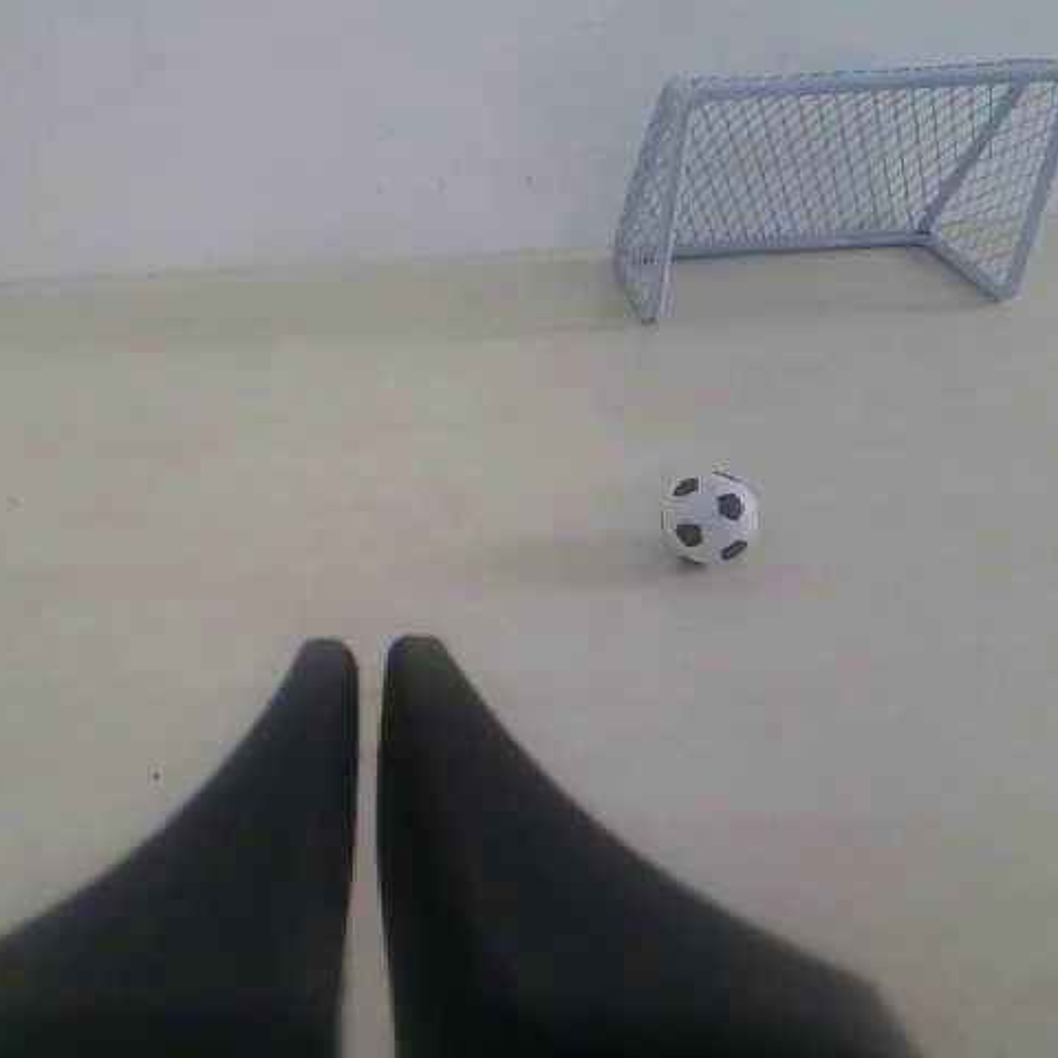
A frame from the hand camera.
width (the ball) - 3.4 cm
greater camera distance (the goal, the ball) - The goal
